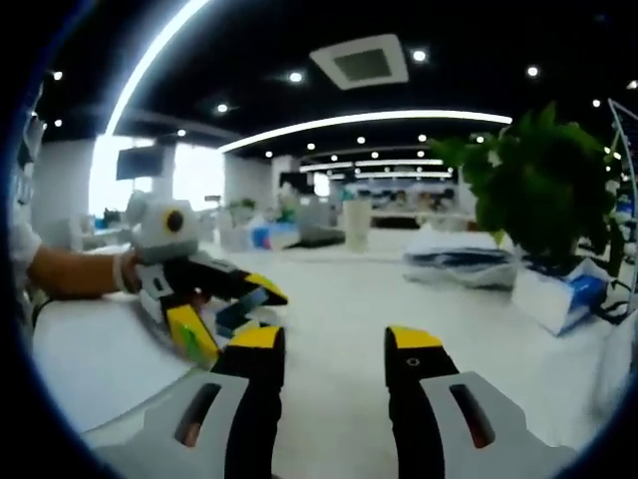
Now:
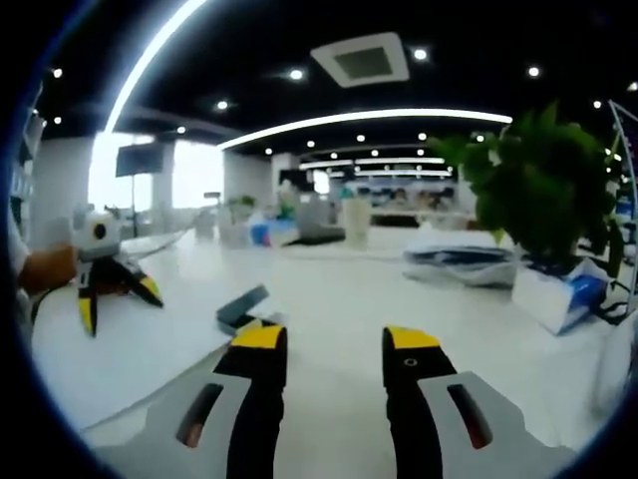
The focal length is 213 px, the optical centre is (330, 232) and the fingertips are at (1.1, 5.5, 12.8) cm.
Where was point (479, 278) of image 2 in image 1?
[480, 280]
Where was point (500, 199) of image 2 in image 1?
[500, 200]
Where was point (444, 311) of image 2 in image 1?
[442, 315]
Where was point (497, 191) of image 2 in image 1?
[497, 192]
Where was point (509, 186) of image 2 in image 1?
[509, 186]
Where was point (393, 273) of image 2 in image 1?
[393, 276]
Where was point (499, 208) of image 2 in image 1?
[499, 208]
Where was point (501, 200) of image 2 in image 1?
[501, 201]
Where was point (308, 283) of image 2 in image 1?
[307, 287]
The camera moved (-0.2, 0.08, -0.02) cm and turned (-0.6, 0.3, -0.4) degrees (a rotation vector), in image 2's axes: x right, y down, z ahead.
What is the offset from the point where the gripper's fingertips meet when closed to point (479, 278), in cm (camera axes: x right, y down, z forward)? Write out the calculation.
Same point in image 1: (480, 280)
Lens distortion: too large to triangulate
Depth by eye ≈ 23.9 cm
Right of the camera ≈ 20.9 cm
Down from the camera ≈ 6.6 cm
Offset = (right, down, depth) - fingertips = (20.9, 6.6, 23.9) - (1.1, 5.5, 12.8) = (19.8, 1.1, 11.1) cm
If I closed now, would that point be between the fingertips? no
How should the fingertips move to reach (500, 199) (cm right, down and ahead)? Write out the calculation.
Same point in image 1: (500, 200)
Lens distortion: too large to triangulate
Depth by eye ≈ 20.8 cm
Right of the camera ≈ 22.1 cm
Down from the camera ≈ -4.3 cm
Offset = (right, down, depth) - fingertips = (22.1, -4.3, 20.8) - (1.1, 5.5, 12.8) = (21.0, -9.8, 8.0) cm
If I closed now, would that point be between the fingertips? no
